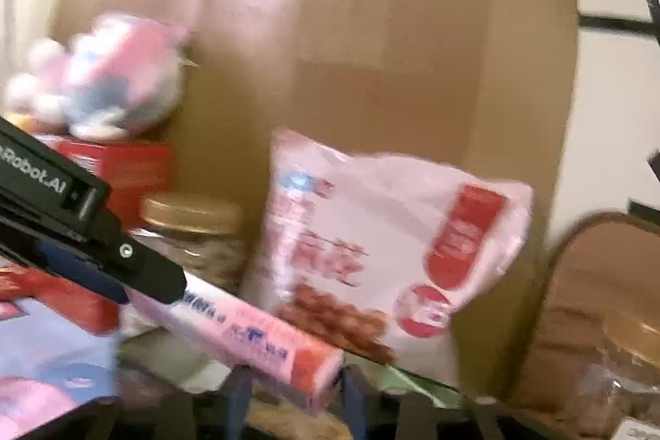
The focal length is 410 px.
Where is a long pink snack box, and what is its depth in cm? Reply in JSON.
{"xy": [237, 332], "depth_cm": 14.8}
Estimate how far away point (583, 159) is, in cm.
27.2
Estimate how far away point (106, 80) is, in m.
0.33
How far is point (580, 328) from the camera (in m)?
0.28
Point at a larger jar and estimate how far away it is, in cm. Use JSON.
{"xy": [194, 230], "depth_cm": 32.1}
